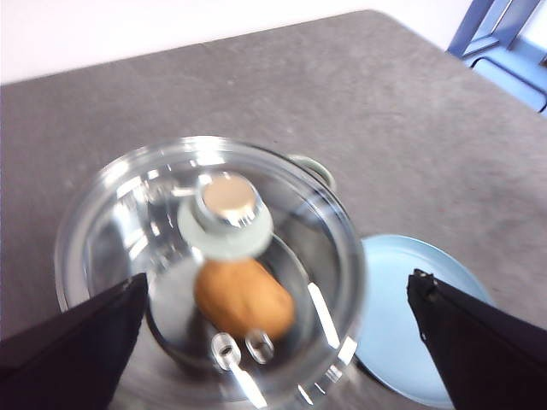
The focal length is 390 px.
- Move the end effector until it points at the potato — how far in each direction, sideways and vertical? I need it in m.
= 0.035 to the left; 0.114 down
- Is the plate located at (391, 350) right of the gripper or left of it?
= right
- Distance from the jaw tips to the plate along the approach axis? I need it in m.
= 0.229
